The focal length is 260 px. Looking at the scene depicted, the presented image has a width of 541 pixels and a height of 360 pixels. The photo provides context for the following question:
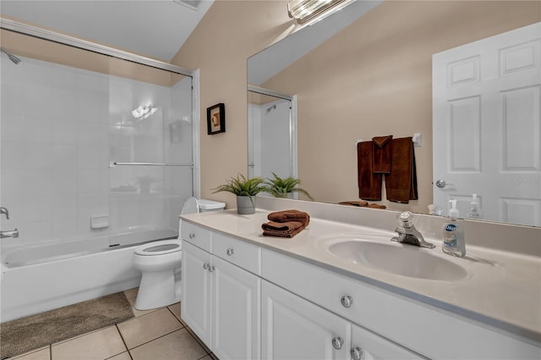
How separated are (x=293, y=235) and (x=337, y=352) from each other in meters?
0.47

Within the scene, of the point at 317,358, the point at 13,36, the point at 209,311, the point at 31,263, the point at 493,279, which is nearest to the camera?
the point at 493,279

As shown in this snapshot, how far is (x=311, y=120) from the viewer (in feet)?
5.17

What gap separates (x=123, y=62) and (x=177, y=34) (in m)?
0.74

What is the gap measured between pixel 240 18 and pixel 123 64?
1346 millimetres

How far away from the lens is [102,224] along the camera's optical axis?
281cm

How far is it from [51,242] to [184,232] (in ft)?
6.24

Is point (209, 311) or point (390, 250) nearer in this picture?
point (390, 250)

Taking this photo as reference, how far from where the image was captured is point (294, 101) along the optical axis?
65.7 inches

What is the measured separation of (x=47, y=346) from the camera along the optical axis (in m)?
1.63

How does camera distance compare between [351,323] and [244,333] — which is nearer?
[351,323]

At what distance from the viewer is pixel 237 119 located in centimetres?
220

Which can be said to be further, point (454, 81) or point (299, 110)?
point (299, 110)

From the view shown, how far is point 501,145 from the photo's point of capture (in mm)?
912

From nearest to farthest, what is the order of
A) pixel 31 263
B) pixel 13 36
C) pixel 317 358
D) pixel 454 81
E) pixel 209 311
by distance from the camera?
pixel 317 358
pixel 454 81
pixel 209 311
pixel 31 263
pixel 13 36

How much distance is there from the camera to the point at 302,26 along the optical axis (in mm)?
1641

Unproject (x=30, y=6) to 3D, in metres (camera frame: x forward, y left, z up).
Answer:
(2.44, 2.23, 1.61)

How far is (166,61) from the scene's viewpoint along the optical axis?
138 inches

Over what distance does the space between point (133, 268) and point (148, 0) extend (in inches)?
98.5

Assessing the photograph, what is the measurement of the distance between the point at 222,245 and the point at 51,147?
8.17 feet

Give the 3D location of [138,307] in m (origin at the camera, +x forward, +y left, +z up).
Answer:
(2.07, 1.04, -1.00)

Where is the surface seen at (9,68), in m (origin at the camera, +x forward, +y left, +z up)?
(2.46, 2.44, 1.04)

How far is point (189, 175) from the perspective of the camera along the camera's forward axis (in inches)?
115
